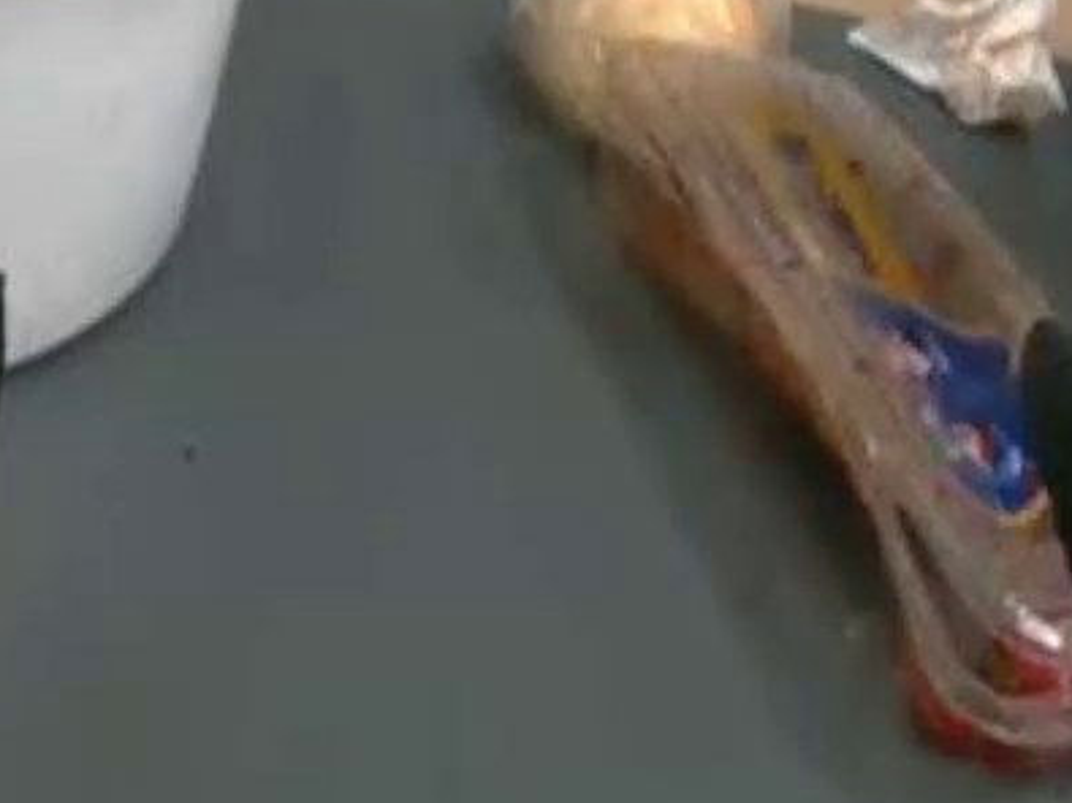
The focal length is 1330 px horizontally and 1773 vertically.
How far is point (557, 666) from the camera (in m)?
0.284
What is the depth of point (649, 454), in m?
0.340
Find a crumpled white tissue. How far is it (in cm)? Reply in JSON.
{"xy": [975, 42], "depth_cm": 52.7}
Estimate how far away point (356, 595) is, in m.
0.284
